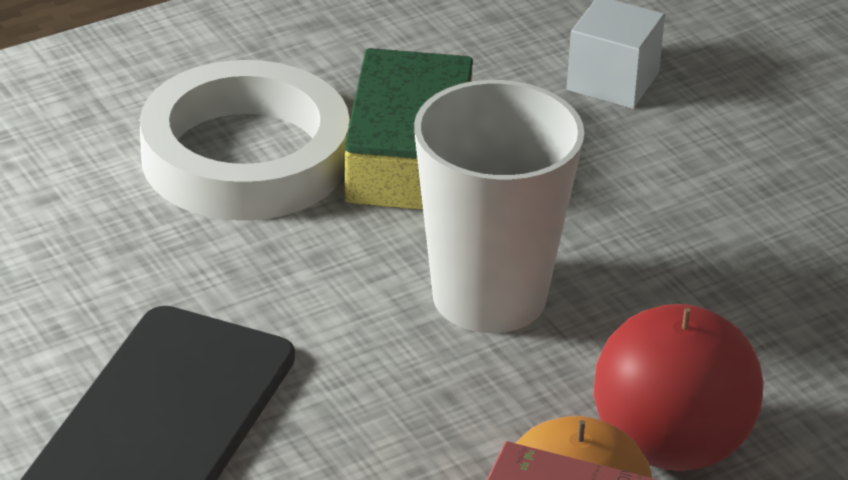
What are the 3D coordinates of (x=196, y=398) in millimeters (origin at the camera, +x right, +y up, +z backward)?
(-102, -71, -1168)

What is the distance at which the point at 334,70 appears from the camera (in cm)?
138.9

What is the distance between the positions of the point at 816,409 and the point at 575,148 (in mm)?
163

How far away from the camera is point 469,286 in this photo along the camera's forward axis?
3.946ft

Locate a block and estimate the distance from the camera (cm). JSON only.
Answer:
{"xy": [615, 52], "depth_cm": 135.2}

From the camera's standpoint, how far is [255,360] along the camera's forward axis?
118.9 cm

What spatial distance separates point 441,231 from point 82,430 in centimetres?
18.6

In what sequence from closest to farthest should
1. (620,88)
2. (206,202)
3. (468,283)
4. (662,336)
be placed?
1. (662,336)
2. (468,283)
3. (206,202)
4. (620,88)

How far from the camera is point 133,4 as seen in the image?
9.240 ft

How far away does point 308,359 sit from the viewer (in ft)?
3.95

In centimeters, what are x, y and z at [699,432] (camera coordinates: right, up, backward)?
(11.8, -8.2, -111.2)

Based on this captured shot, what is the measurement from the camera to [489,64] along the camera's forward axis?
1397mm

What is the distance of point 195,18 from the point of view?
1.42m

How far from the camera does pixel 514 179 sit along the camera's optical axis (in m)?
1.15

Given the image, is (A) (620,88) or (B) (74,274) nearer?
(B) (74,274)

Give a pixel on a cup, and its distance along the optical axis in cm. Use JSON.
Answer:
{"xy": [495, 215], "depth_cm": 116.7}

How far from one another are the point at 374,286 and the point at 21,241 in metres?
0.17

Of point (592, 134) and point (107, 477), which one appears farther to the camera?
point (592, 134)

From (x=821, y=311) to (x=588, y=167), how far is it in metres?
0.15
